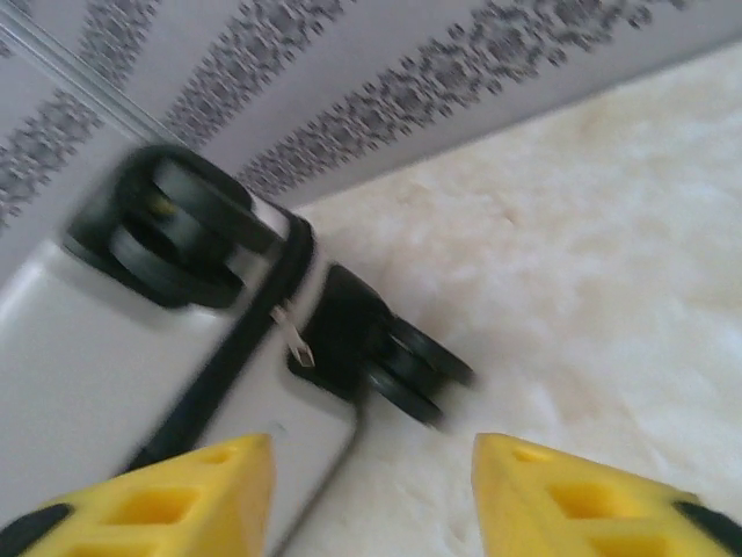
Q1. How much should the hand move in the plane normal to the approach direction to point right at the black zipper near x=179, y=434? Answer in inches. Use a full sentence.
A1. Aligning the claw with the black zipper near x=179, y=434 in the gripper's frame takes 3.9 inches left and 3.9 inches down.

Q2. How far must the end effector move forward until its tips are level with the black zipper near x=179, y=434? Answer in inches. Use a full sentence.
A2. Measured along the approach axis, the fingertips are short of the black zipper near x=179, y=434 by 4.3 inches.

